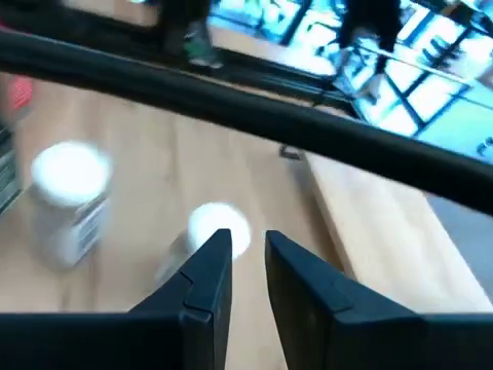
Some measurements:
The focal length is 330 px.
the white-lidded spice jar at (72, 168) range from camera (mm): 220
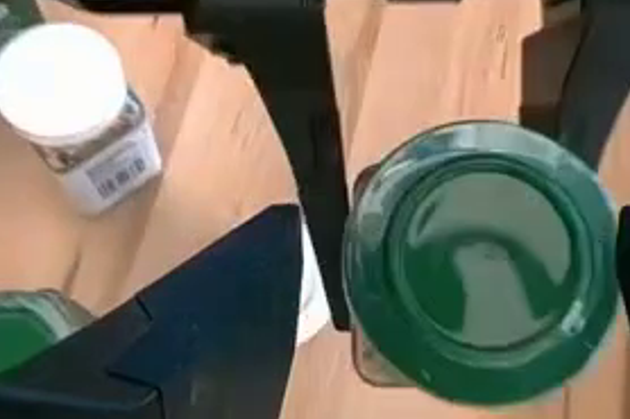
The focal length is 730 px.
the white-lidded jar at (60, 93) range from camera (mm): 263
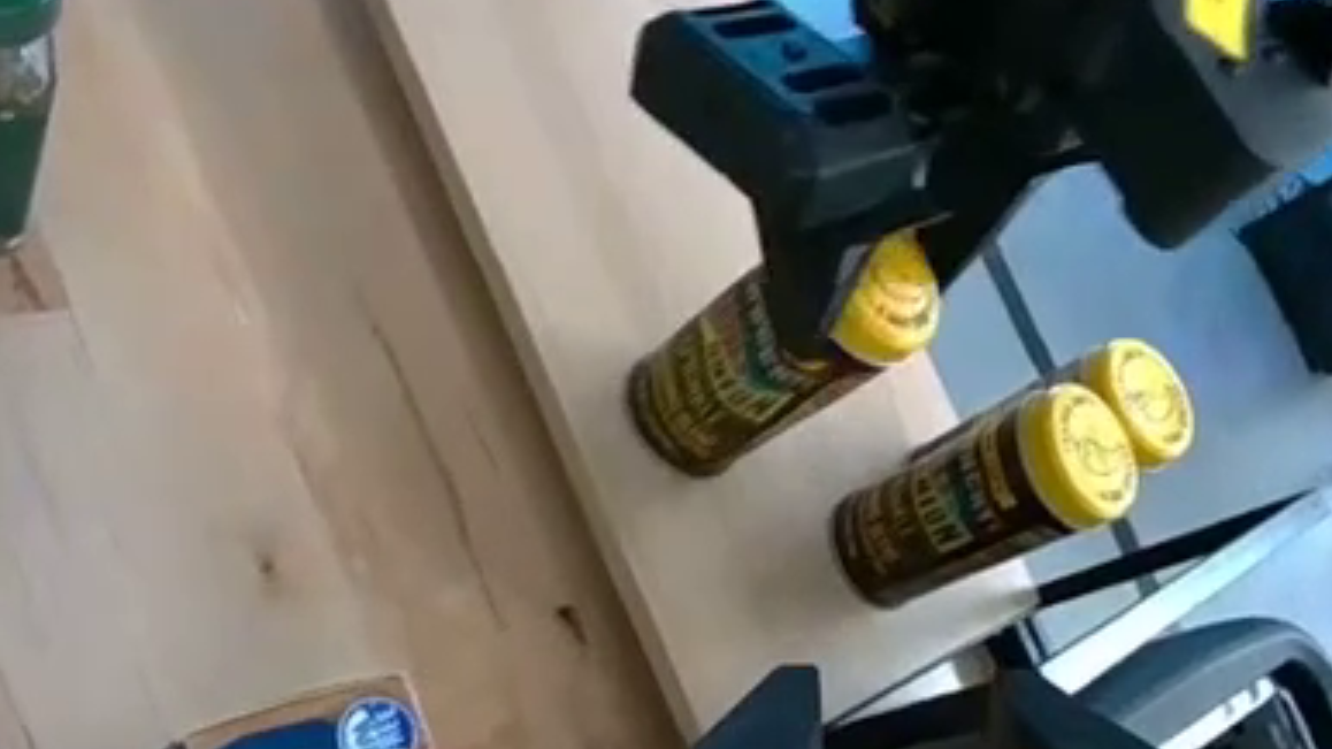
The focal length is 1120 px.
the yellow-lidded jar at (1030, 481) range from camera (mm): 361
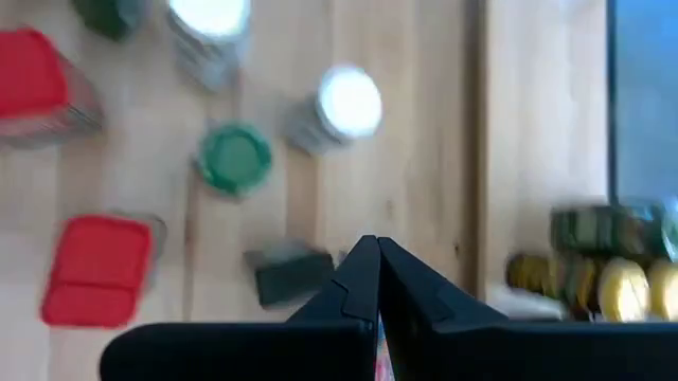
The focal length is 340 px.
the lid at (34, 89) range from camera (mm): 193
